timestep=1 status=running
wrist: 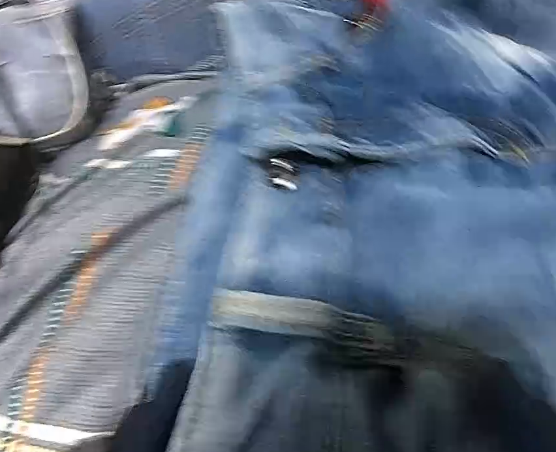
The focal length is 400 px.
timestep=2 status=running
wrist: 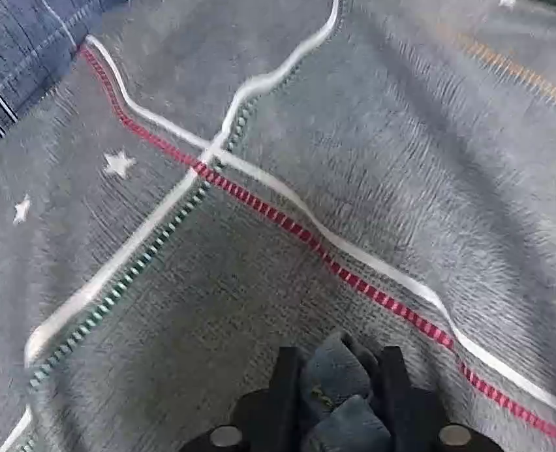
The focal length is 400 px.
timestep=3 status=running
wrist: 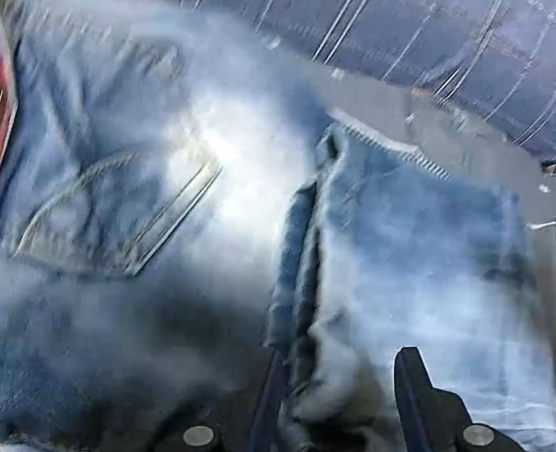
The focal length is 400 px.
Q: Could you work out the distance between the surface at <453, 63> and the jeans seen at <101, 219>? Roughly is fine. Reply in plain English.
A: Estimated: 42 cm.
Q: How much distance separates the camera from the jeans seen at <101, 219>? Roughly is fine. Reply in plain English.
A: The jeans seen at <101, 219> sits about 14 cm away.
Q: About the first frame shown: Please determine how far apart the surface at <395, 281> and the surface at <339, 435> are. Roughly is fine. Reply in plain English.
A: Roughly 5 cm in a straight line.
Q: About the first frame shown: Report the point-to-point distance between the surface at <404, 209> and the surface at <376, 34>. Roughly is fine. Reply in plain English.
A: The distance is about 16 cm.
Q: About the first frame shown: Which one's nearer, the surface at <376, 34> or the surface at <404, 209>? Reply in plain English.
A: The surface at <404, 209> is closer to the camera.
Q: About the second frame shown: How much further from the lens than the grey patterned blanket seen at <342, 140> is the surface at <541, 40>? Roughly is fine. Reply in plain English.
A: About 3 cm further away.
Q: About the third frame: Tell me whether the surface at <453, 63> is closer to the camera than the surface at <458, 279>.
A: No.
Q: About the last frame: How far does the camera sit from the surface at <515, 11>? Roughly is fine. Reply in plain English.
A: It's 36 cm away.
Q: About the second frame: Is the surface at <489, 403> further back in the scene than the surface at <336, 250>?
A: No.
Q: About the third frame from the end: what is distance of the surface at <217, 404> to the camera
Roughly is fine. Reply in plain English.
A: Estimated at 10 cm.
